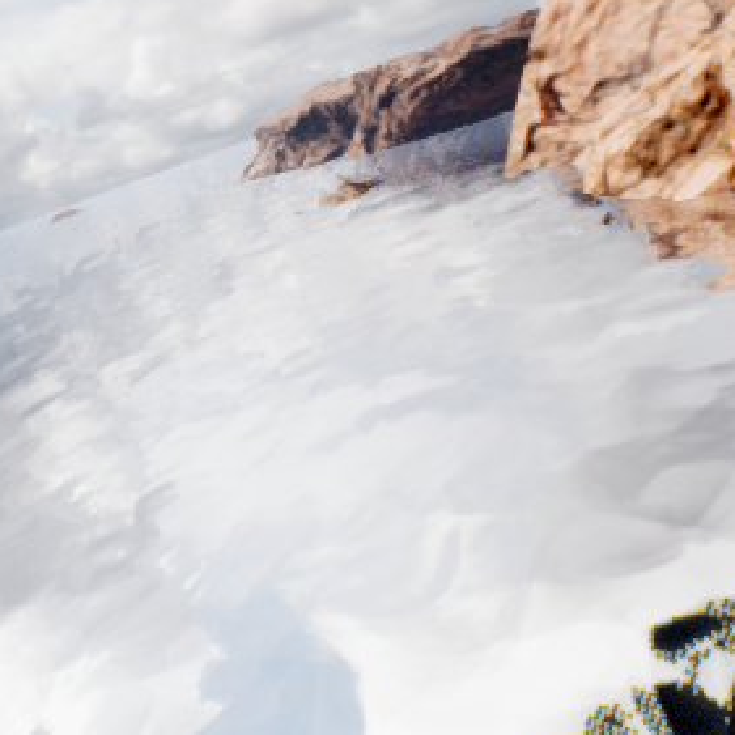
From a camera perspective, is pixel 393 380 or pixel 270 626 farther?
pixel 393 380

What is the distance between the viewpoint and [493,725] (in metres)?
23.3

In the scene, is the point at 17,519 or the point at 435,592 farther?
the point at 17,519

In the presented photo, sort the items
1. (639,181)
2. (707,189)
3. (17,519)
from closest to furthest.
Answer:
(17,519), (707,189), (639,181)

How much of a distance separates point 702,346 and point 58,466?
3384cm

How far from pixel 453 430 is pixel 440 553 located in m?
8.87

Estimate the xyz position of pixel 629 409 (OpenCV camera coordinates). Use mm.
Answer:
(9450, 1154, 36054)

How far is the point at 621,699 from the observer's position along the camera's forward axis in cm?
2314

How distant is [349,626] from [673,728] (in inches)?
368

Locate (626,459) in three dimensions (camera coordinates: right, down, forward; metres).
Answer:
(8.37, 2.71, 32.76)

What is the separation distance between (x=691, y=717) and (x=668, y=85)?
5613 centimetres

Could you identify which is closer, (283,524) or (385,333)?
(283,524)

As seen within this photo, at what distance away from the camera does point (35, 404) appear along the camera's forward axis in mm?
63962

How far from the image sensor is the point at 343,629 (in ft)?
92.2

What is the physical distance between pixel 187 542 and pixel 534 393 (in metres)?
16.2

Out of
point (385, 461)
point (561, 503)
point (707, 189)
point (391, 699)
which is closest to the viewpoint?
point (391, 699)

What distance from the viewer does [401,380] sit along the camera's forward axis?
45640 mm

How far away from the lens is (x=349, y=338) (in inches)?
2163

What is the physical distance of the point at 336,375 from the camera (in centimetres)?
4929

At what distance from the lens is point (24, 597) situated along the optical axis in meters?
35.4

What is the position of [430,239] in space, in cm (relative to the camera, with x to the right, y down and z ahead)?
(490, -1127, 7398)

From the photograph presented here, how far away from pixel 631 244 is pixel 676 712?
122ft

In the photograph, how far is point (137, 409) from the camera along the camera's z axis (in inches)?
2151
